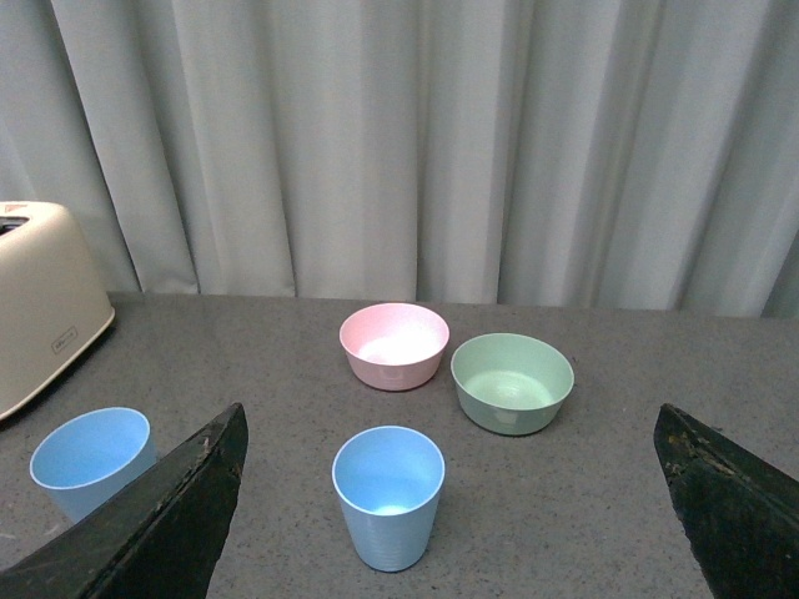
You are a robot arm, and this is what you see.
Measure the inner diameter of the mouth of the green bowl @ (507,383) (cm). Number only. 11
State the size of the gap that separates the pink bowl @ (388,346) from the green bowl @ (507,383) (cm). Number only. 1
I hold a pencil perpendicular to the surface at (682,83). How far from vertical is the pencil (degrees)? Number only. 88
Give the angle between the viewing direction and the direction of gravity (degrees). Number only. 60
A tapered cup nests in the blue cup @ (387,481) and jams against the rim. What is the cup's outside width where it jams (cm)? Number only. 7
